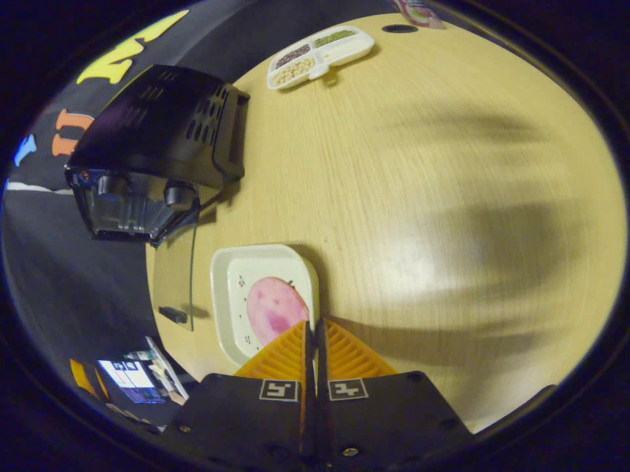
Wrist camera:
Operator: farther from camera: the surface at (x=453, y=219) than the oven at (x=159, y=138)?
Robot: no
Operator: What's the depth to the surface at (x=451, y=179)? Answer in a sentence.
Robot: Measured from the camera, the surface at (x=451, y=179) is 0.100 metres away.
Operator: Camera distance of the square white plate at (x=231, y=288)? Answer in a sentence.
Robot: From the viewpoint of this photo, the square white plate at (x=231, y=288) is 0.206 metres away.
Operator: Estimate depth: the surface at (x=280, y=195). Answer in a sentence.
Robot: The z-distance from the camera to the surface at (x=280, y=195) is 0.180 metres.
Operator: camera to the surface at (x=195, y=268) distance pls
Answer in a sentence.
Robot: The distance from the camera to the surface at (x=195, y=268) comes out to 0.280 metres.
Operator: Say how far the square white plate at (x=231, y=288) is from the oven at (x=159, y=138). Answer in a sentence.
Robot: The square white plate at (x=231, y=288) and the oven at (x=159, y=138) are 0.191 metres apart.
